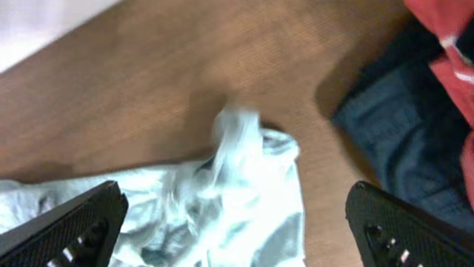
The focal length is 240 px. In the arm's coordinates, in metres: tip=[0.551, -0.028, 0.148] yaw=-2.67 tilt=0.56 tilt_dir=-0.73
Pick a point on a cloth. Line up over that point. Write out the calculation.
Cloth: pixel (216, 212)
Going straight down, the gripper lands at: (265, 185)
Gap right in the image ≈ -0.043 m
Gap up in the image ≈ -0.025 m
Image right, in the arm's axes = (cos(yaw), sin(yaw)) = (cos(-2.67), sin(-2.67)) = (-0.891, -0.454)
Image up, in the arm's axes = (-sin(yaw), cos(yaw)) = (0.454, -0.891)
Move = gap right · image right + gap up · image up = -0.043 · (-0.891, -0.454) + (-0.025) · (0.454, -0.891) = (0.027, 0.042) m
New position = tip + move = (0.551, -0.028) + (0.027, 0.042) = (0.578, 0.014) m
Length of the move = √(0.027² + 0.042²) = 0.050 m
Lined up before the move (within 0.02 m)? 0.050 ≥ 0.02, so no
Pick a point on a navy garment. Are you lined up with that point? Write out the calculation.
Navy garment: pixel (398, 117)
Going straight down, the gripper lands at: (265, 185)
Gap right in the image ≈ 0.103 m
Gap up in the image ≈ 0.055 m
Image right, in the arm's axes = (cos(yaw), sin(yaw)) = (cos(-2.67), sin(-2.67)) = (-0.891, -0.454)
Image up, in the arm's axes = (-sin(yaw), cos(yaw)) = (0.454, -0.891)
Move = gap right · image right + gap up · image up = 0.103 · (-0.891, -0.454) + 0.055 · (0.454, -0.891) = (-0.067, -0.096) m
New position = tip + move = (0.551, -0.028) + (-0.067, -0.096) = (0.484, -0.124) m
Length of the move = √((-0.067)² + (-0.096)²) = 0.117 m
Lined up (within 0.02 m)? 0.117 ≥ 0.02, so no
